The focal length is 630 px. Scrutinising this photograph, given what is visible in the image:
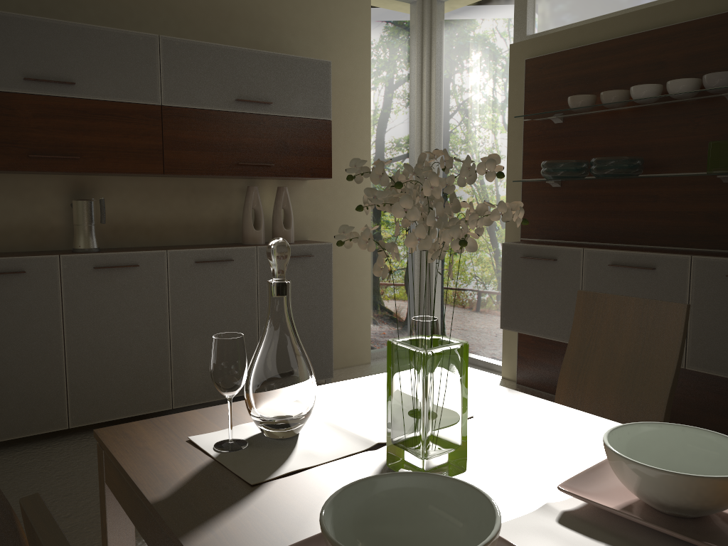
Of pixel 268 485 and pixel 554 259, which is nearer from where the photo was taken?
pixel 268 485

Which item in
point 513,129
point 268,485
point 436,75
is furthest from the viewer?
point 436,75

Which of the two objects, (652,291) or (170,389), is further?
(170,389)

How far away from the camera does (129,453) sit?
1.28 metres

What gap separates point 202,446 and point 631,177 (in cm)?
289

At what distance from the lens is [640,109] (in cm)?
361

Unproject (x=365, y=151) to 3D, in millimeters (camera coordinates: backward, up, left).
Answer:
(-4886, 945, -14)

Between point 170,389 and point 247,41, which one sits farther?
point 247,41

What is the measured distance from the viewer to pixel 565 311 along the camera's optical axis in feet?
12.2

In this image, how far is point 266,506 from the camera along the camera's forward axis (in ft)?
3.46

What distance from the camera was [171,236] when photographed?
407cm

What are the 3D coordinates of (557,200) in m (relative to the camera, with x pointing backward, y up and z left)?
(-4.12, 0.48, -1.26)

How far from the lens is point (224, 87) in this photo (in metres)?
3.83

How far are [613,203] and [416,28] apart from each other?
7.82ft

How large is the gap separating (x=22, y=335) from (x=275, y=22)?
2.59 meters

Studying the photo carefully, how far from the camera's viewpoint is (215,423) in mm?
1452

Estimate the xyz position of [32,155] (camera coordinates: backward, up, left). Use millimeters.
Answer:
(-3244, 605, 1706)

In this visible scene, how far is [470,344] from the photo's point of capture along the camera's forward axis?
510cm

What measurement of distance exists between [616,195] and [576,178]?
262 mm

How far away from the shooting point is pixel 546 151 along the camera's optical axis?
13.7 feet

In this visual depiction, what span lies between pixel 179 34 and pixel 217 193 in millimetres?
1022

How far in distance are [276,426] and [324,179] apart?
353cm

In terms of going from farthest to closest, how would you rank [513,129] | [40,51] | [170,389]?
[513,129] > [170,389] > [40,51]
